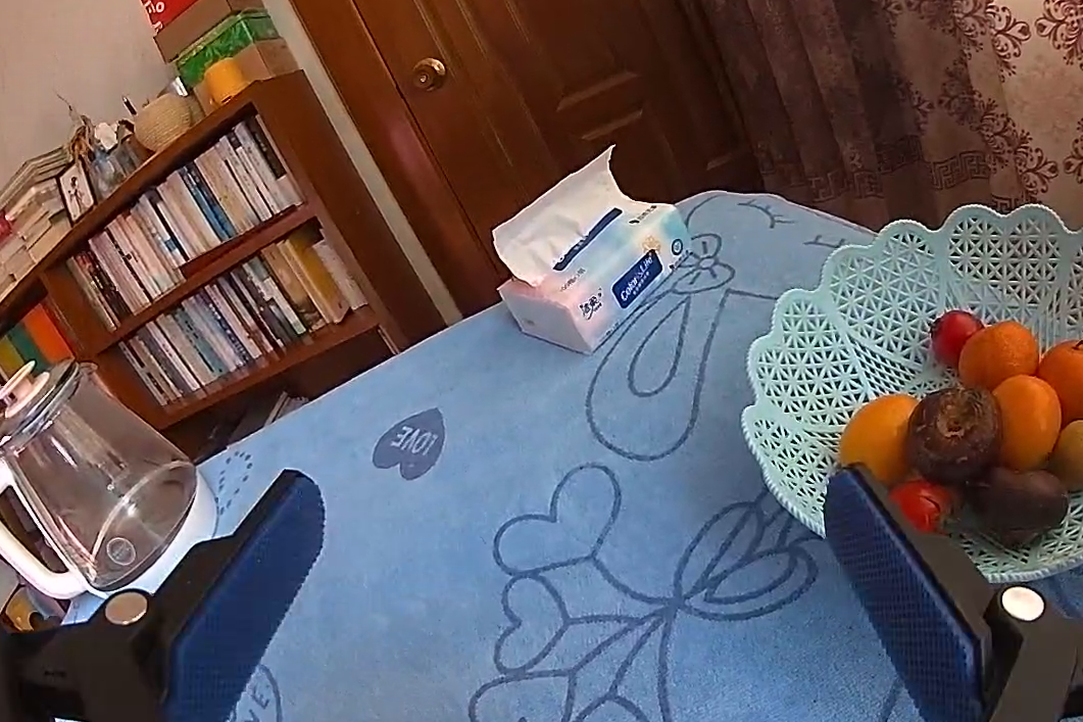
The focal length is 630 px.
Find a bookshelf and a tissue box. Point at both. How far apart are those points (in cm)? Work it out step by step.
Bookshelf: at (333, 206), depth ≈ 119.5 cm
Tissue box: at (622, 261), depth ≈ 44.9 cm
Gap across the image ≈ 54.1 cm
Depth gap = 119.5 - 44.9 = 74.6 cm
Distance = sqrt(gap across the image^2 + depth gap^2) = sqrt(54.1^2 + 74.6^2) = 92.2 cm
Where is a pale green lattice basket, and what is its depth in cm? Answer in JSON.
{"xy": [848, 340], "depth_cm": 30.1}
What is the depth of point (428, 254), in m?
1.450
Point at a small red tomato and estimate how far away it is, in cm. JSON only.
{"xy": [950, 326], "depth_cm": 27.0}
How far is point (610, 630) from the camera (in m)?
0.246
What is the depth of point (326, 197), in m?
1.184
